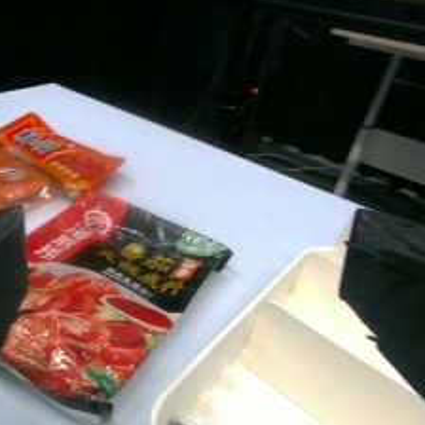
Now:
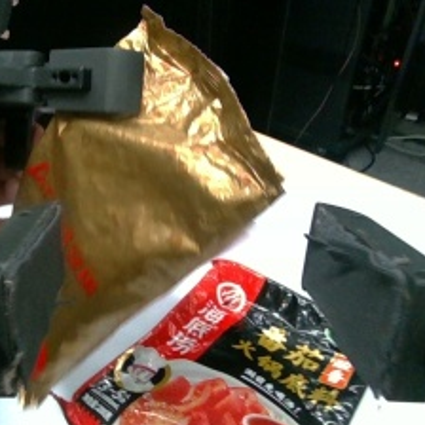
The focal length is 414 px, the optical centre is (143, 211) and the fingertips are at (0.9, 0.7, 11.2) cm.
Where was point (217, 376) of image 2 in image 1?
[80, 271]
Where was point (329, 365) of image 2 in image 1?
[178, 266]
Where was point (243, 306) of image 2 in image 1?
[109, 228]
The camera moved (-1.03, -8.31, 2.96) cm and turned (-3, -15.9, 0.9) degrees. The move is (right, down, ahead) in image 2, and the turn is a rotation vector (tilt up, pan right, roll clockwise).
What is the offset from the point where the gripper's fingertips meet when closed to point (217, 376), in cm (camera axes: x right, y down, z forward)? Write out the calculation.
Same point in image 1: (80, 271)
Lens distortion: small
Corrected for the turn = (80, 271) rotated by (3, 15.9, -0.9) degrees = (196, 249)
Parallax in y = 249 - 376 = -127 px
Pixels from centre = 249 - 211 = 38 px
Depth = (focal length × move down - pixels from centre × move ahead) / parallax = (414 × (-8.31) - 38 × 2.96) / (-127) = (-3440.34 - 112.48) / (-127) = -3552.82 / (-127) = 28.0 cm
Right of the camera = (x - centre x) × depth / focal length = (217 - 143) × 28.0 / 414 = 5.0 cm
Down from the camera = (y - centre y) × depth / focal length = (376 - 211) × 28.0 / 414 = 11.2 cm
From the fingertips = (right, down, depth) - fingertips = (5.0, 11.2, 28.0) - (0.9, 0.7, 11.2) = (4.1, 10.5, 16.8) cm
Would closing now pinch that exact spot? no
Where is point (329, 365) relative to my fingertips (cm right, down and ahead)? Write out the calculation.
Same point in image 1: (178, 266)
Lens distortion: small
Corrected for the turn = (178, 266) rotated by (3, 15.9, -0.9) degrees = (300, 245)
Parallax in y = 245 - 365 = -120 px
Pixels from centre = 245 - 211 = 34 px
Depth = (focal length × move down - pixels from centre × move ahead) / parallax = (414 × (-8.31) - 34 × 2.96) / (-120) = (-3440.34 - 100.64) / (-120) = -3540.98 / (-120) = 29.5 cm
Right of the camera = (x - centre x) × depth / focal length = (329 - 143) × 29.5 / 414 = 13.3 cm
Down from the camera = (y - centre y) × depth / focal length = (365 - 211) × 29.5 / 414 = 11.0 cm
From the fingertips = (right, down, depth) - fingertips = (13.3, 11.0, 29.5) - (0.9, 0.7, 11.2) = (12.4, 10.3, 18.3) cm
Would closing now pinch that exact spot? no
